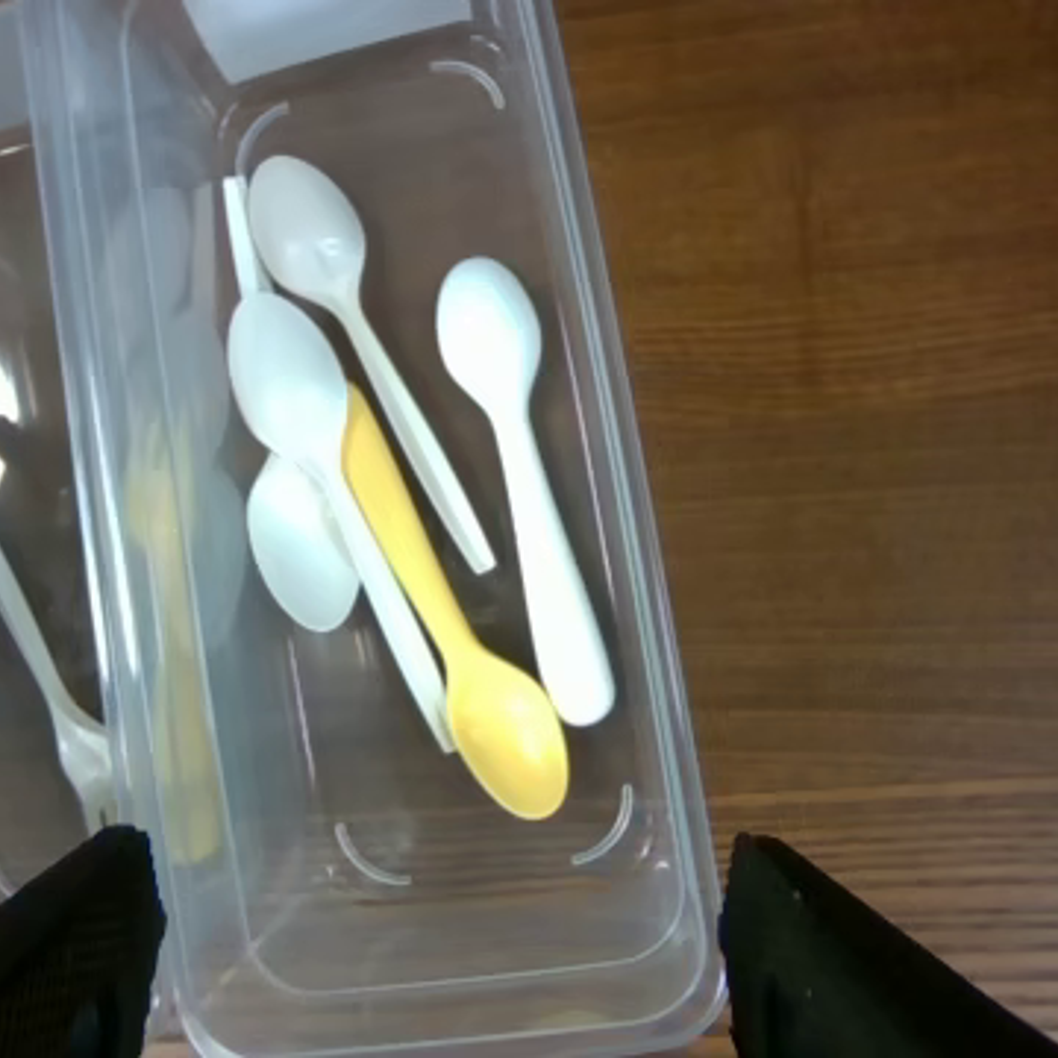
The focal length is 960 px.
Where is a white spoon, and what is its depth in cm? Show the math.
Location: (489, 321)
Opposite edges: (471, 259), (587, 724)
Apparent size = sqrt((587 - 471)^2 + (724 - 259)^2) = 479 px
Real size: about 15.6 cm
Distance = focal length * real size / apparent size = 960 * 15.6 / 479 = 31.3 cm
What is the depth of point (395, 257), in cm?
33.8
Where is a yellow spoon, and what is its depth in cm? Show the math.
Location: (501, 718)
Opposite edges: (349, 416), (549, 816)
Apparent size = sqrt((549 - 349)^2 + (816 - 416)^2) = 447 px
Real size: about 14.5 cm
Distance = focal length * real size / apparent size = 960 * 14.5 / 447 = 31.1 cm
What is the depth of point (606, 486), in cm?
31.7
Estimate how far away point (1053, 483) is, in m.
0.294
